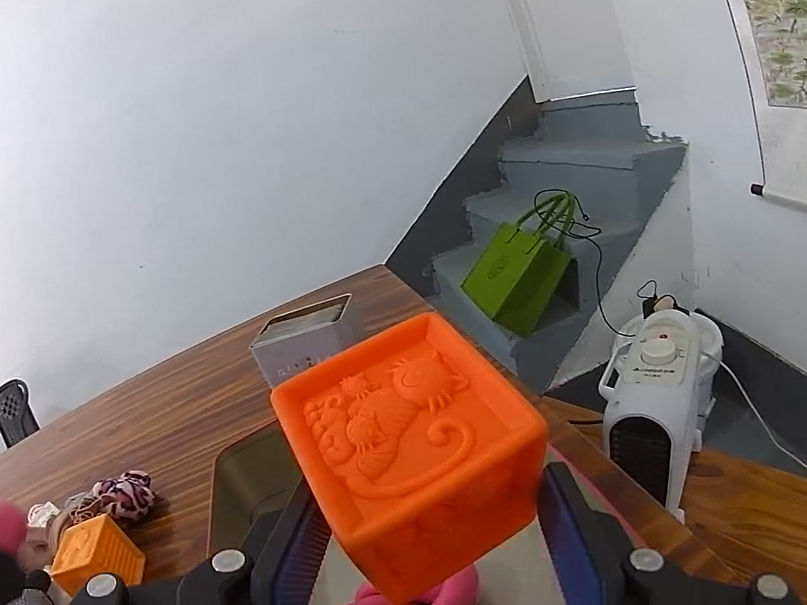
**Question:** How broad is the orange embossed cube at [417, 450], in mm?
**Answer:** around 50 millimeters

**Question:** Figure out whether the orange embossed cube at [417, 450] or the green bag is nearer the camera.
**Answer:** the orange embossed cube

